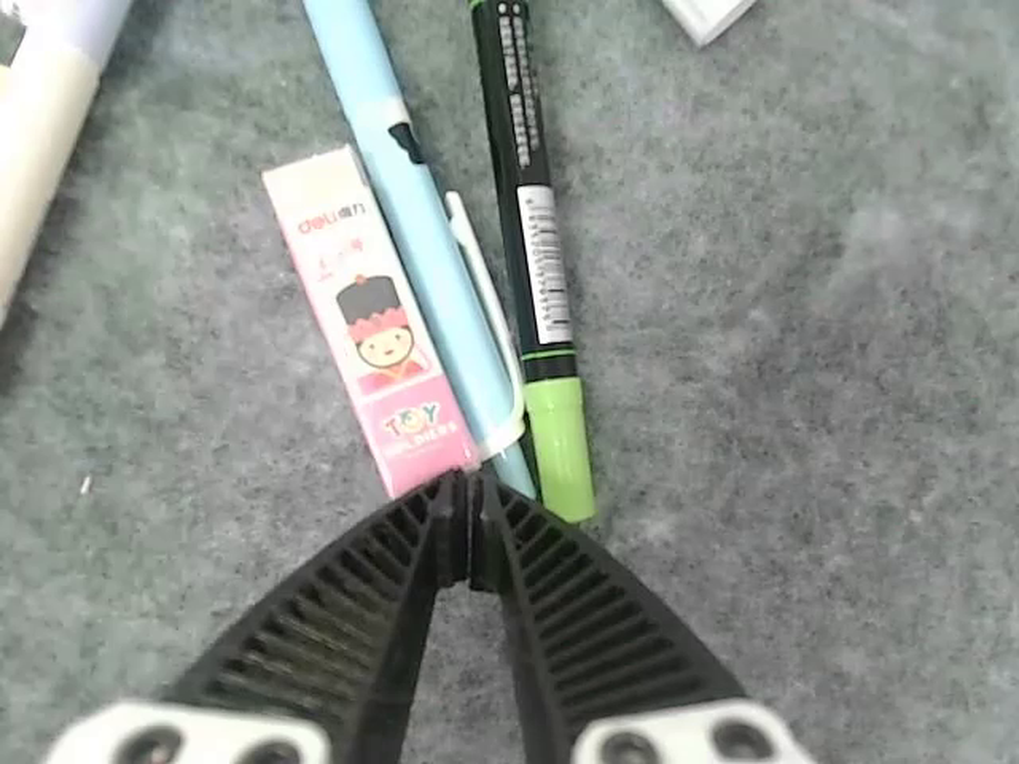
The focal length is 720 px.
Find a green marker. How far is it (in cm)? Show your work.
Position in the image: (534, 279)
Edge pixels: (506, 264), (563, 256)
Size in pixels = sqrt((563 - 506)^2 + (264 - 256)^2) = 58 px
True size: about 1.0 cm
Distance = focal length * true size / size in pixels = 720 * 1.0 / 58 = 12.4 cm
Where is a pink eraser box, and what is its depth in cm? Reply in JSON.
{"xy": [368, 338], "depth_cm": 12.0}
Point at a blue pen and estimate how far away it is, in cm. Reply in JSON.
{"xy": [417, 223], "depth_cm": 12.8}
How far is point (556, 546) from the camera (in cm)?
10.5
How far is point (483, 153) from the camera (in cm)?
13.9
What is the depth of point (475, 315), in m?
0.129
